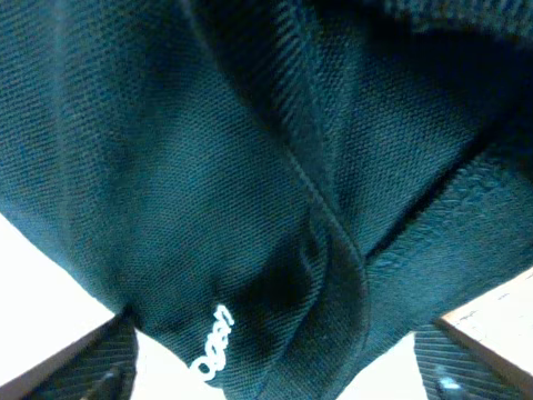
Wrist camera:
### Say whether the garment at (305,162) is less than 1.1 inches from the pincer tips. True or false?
false

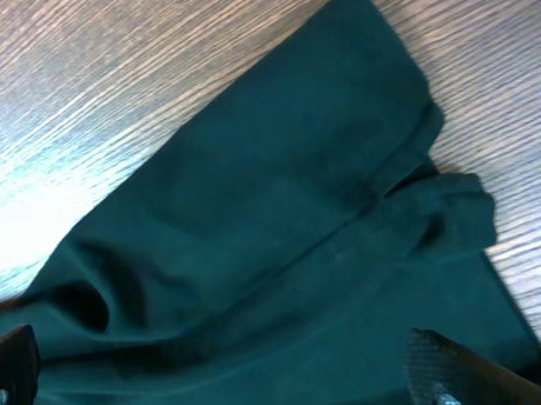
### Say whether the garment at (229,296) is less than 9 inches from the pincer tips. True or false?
true

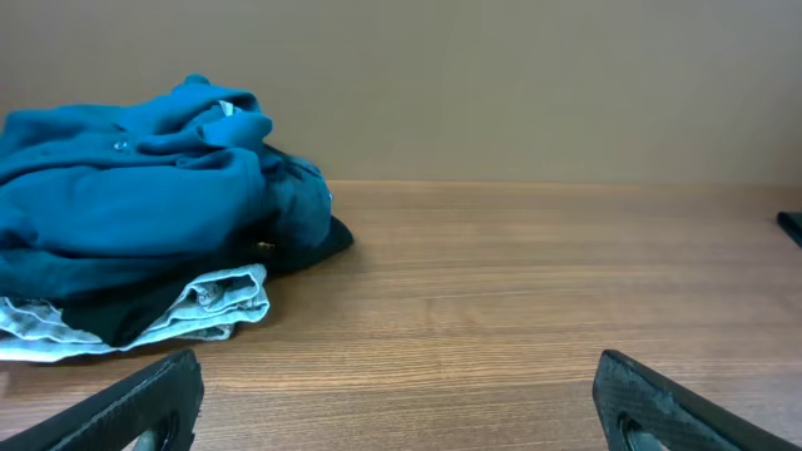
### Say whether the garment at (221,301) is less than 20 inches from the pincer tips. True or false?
true

